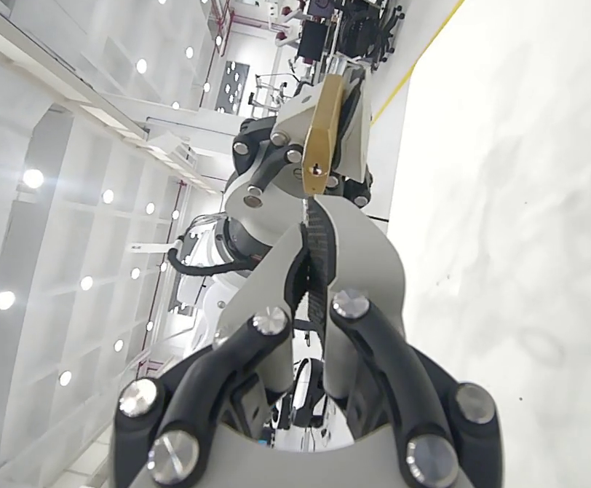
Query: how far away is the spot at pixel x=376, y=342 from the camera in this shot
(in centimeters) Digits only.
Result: 7.9
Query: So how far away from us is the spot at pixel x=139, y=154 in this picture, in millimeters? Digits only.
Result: 5342
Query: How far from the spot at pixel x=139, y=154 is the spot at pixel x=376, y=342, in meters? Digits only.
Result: 5.997
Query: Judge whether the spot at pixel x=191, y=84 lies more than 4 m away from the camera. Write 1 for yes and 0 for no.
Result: 1
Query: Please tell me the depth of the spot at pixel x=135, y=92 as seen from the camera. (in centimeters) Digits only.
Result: 466.0
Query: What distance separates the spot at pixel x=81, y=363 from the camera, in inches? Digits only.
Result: 196.9
